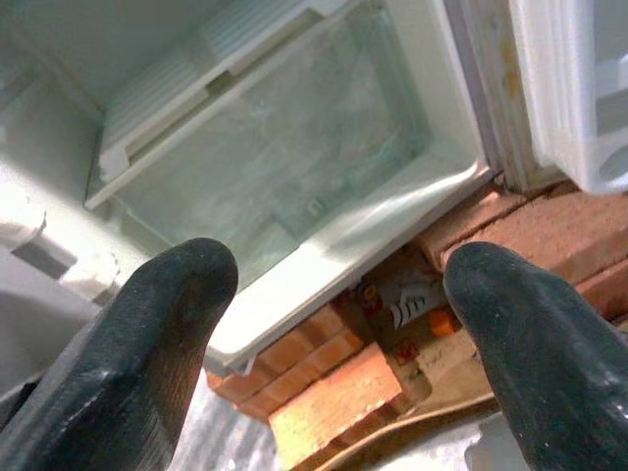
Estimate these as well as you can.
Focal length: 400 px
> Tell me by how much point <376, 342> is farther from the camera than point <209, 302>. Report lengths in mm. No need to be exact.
approx. 537 mm
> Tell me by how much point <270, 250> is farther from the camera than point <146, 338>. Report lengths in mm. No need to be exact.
approx. 499 mm
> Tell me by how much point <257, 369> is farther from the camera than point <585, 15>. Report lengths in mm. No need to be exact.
approx. 316 mm
